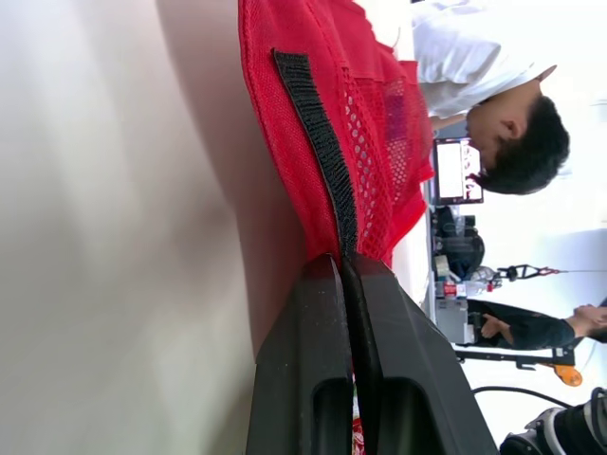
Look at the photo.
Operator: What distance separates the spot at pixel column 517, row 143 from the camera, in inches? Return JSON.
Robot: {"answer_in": 34.8}
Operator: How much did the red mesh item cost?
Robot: The photo can't tell me what the red mesh item cost.
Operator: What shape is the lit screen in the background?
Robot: Rectangular.
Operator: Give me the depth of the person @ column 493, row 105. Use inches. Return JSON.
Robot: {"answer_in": 35.4}
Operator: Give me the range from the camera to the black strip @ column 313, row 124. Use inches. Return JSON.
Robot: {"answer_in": 3.7}
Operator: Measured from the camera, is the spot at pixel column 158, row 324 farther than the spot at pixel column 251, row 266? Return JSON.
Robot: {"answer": false}
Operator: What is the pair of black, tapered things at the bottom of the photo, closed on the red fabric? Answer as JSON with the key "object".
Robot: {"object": "gripper fingers"}
